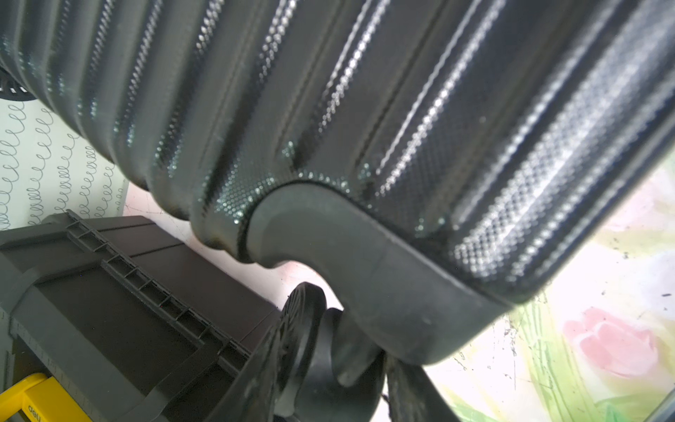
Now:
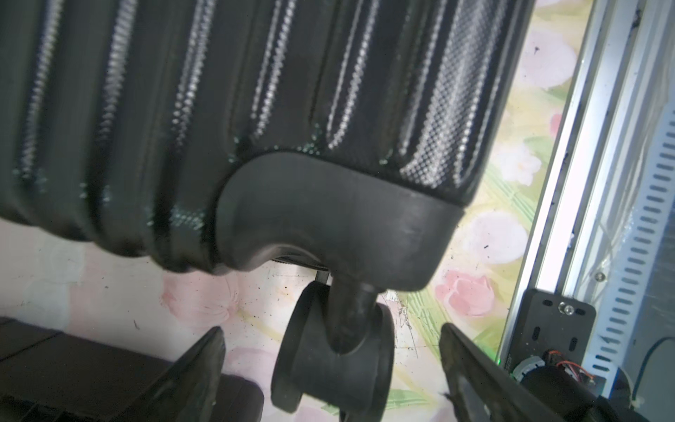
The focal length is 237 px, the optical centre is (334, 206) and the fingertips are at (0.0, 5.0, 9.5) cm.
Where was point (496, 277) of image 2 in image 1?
[669, 339]
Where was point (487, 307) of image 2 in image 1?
[641, 369]
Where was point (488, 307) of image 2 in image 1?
[643, 371]
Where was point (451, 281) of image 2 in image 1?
[593, 321]
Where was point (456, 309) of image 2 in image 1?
[589, 357]
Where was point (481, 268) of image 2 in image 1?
[647, 319]
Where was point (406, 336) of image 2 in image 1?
[506, 361]
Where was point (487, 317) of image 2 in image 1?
[636, 381]
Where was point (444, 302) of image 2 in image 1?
[574, 342]
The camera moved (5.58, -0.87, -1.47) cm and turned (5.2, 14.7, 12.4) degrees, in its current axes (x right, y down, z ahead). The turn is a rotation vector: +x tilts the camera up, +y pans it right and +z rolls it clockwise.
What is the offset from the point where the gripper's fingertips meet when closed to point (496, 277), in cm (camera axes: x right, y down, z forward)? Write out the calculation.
Same point in image 1: (669, 339)
Lens distortion: small
Corrected for the turn = (669, 339) rotated by (-5.2, -14.7, -12.4) degrees = (556, 275)
Disparity in x = 556 - 496 = 60 px
Pixels from centre = 556 - 334 = 222 px
Depth = (focal length * move right - pixels from centre * move ahead) / disparity = (237 * 5.58 - 222 * (-1.47)) / 60 = (1322.46 - (-326.34)) / 60 = 1648.8 / 60 = 27.5 cm
Right of the camera ~ 18.9 cm
Down from the camera ~ 7.8 cm
Offset = (right, down, depth) - fingertips = (18.9, 7.8, 27.5) - (0.0, 5.0, 9.5) = (18.9, 2.8, 18.0) cm
Between the fingers? no
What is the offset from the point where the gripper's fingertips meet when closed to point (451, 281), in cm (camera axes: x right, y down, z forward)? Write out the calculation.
Same point in image 1: (593, 321)
Lens distortion: small
Corrected for the turn = (593, 321) rotated by (-5.2, -14.7, -12.4) degrees = (509, 278)
Disparity in x = 509 - 451 = 58 px
Pixels from centre = 509 - 334 = 175 px
Depth = (focal length * move right - pixels from centre * move ahead) / disparity = (237 * 5.58 - 175 * (-1.47)) / 58 = (1322.46 - (-257.25)) / 58 = 1579.71 / 58 = 27.2 cm
Right of the camera ~ 13.5 cm
Down from the camera ~ 8.0 cm
Offset = (right, down, depth) - fingertips = (13.5, 8.0, 27.2) - (0.0, 5.0, 9.5) = (13.5, 3.0, 17.7) cm
Between the fingers? no
